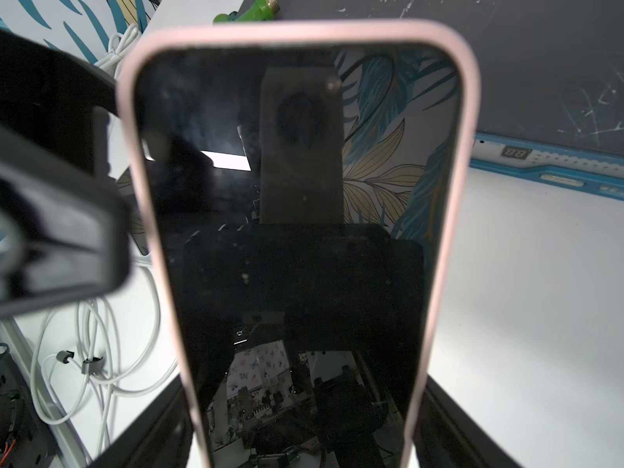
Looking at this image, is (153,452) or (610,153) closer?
(153,452)

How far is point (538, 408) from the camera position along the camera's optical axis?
18.4 cm

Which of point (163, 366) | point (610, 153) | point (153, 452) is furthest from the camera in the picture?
point (163, 366)

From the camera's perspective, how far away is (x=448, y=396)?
70 mm

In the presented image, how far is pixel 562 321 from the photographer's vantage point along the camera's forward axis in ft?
0.627

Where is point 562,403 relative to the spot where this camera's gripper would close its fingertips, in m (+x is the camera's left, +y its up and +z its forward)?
(-0.168, -0.054, 0.085)

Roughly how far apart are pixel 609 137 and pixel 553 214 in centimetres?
5.7

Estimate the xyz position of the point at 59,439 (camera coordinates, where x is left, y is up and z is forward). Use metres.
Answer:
(0.313, -0.237, 0.316)

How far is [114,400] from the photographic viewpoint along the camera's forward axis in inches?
11.94

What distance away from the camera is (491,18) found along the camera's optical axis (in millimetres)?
216

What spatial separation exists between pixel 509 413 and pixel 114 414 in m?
0.390

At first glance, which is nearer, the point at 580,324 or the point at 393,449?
the point at 393,449

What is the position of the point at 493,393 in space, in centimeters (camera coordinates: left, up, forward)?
(-12.8, -10.5, 19.3)

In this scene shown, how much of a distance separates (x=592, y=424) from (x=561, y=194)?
0.146 meters

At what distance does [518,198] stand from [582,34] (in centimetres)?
11.0

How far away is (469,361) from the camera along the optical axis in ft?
0.662

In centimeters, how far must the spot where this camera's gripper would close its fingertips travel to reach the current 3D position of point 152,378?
28.4

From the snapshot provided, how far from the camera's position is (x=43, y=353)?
366 millimetres

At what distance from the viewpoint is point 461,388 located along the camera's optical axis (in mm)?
199

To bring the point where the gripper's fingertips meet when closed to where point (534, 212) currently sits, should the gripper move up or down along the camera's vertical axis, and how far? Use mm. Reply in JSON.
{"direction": "up", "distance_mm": 65}

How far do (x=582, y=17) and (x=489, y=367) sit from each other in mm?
243

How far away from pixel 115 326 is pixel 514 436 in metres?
0.418

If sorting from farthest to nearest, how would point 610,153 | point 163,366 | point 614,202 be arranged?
1. point 163,366
2. point 614,202
3. point 610,153

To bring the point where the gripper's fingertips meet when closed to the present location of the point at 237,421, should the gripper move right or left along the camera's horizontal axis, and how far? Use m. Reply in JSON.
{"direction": "left", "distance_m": 0.019}

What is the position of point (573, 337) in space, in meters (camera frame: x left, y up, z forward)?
(-0.178, -0.066, 0.187)

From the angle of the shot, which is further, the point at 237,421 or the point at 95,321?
the point at 95,321

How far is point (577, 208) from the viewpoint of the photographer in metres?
0.205
